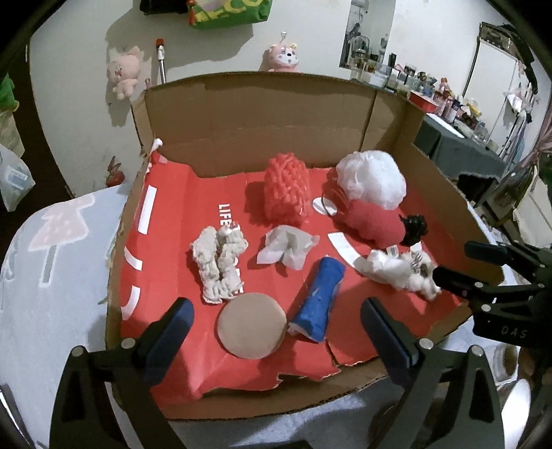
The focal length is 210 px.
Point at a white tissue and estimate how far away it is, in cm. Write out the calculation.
Pixel: (288, 245)
Edge pixels: (265, 241), (306, 256)
Span in pixels = sqrt((306 - 265)^2 + (256 - 241)^2) = 44 px
Real span: about 4.0 cm
Distance = focal length * real span / span in pixels = 210 * 4.0 / 44 = 19.1 cm
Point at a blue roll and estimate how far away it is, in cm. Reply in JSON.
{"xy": [321, 299], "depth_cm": 15.7}
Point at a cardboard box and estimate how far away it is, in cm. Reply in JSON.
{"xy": [262, 117], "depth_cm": 21.8}
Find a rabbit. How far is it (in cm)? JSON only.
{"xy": [400, 271], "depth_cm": 17.7}
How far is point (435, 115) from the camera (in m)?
0.749
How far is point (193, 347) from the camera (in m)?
0.140
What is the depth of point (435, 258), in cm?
21.7
